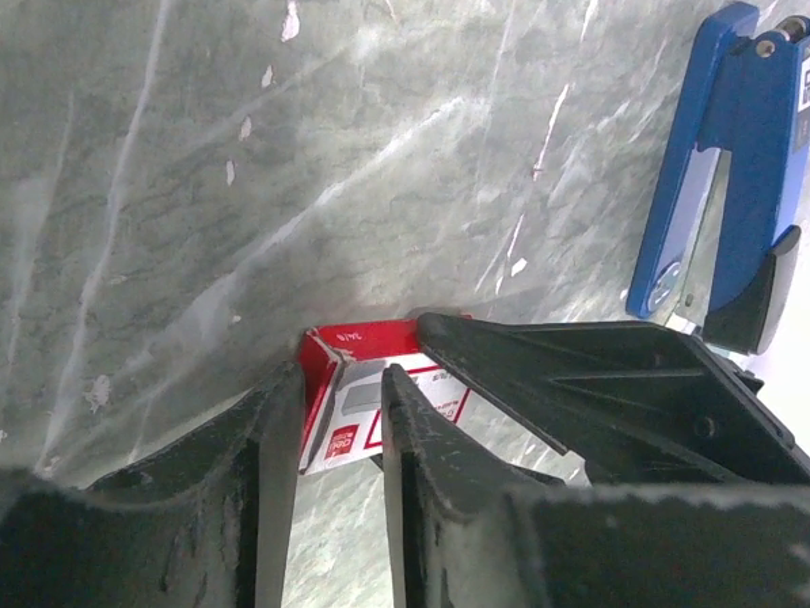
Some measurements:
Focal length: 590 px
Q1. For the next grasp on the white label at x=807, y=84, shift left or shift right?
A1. right

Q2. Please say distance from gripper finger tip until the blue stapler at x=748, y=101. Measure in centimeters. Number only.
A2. 18.8

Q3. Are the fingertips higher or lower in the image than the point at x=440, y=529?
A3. higher

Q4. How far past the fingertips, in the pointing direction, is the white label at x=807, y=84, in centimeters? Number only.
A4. 11.4

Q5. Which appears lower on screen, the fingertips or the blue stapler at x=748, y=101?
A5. the fingertips

